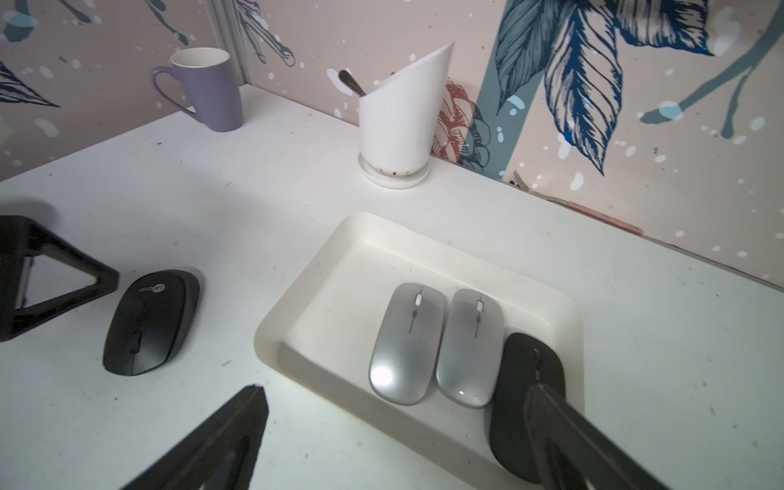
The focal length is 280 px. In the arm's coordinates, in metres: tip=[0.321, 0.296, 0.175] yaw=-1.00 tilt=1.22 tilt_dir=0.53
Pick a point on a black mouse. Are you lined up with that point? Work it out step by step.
Black mouse: at (153, 315)
Where the gripper would land if lowered vertically: (369, 465)
Offset right in the image ≈ -0.200 m
Offset up in the image ≈ 0.094 m
Image right, in the arm's axes = (cos(yaw), sin(yaw)) = (cos(-1.00), sin(-1.00)) = (0.540, -0.841)
Image up, in the arm's axes = (-sin(yaw), cos(yaw)) = (0.841, 0.540)
Move = offset right · image right + offset up · image up = -0.200 · (0.540, -0.841) + 0.094 · (0.841, 0.540) = (-0.029, 0.219) m
New position = tip + move = (0.321, 0.296) + (-0.029, 0.219) = (0.292, 0.515) m
Length of the move = √((-0.029)² + 0.219²) = 0.221 m
Lined up (within 0.02 m)? 0.221 ≥ 0.02, so no
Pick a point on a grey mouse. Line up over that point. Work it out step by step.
Grey mouse: at (409, 332)
Where the gripper would land if lowered vertically: (369, 465)
Offset right in the image ≈ 0.032 m
Offset up in the image ≈ 0.097 m
Image right, in the arm's axes = (cos(yaw), sin(yaw)) = (cos(-1.00), sin(-1.00)) = (0.540, -0.841)
Image up, in the arm's axes = (-sin(yaw), cos(yaw)) = (0.841, 0.540)
Move = offset right · image right + offset up · image up = 0.032 · (0.540, -0.841) + 0.097 · (0.841, 0.540) = (0.099, 0.025) m
New position = tip + move = (0.321, 0.296) + (0.099, 0.025) = (0.420, 0.321) m
Length of the move = √(0.099² + 0.025²) = 0.102 m
Lined up before the move (within 0.02 m)? 0.102 ≥ 0.02, so no
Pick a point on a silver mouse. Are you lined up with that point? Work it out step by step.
Silver mouse: at (472, 342)
Where the gripper would land if lowered vertically: (369, 465)
Offset right in the image ≈ 0.092 m
Offset up in the image ≈ 0.087 m
Image right, in the arm's axes = (cos(yaw), sin(yaw)) = (cos(-1.00), sin(-1.00)) = (0.540, -0.841)
Image up, in the arm's axes = (-sin(yaw), cos(yaw)) = (0.841, 0.540)
Move = offset right · image right + offset up · image up = 0.092 · (0.540, -0.841) + 0.087 · (0.841, 0.540) = (0.123, -0.030) m
New position = tip + move = (0.321, 0.296) + (0.123, -0.030) = (0.444, 0.266) m
Length of the move = √(0.123² + (-0.030)²) = 0.127 m
Lined up (within 0.02 m)? 0.127 ≥ 0.02, so no
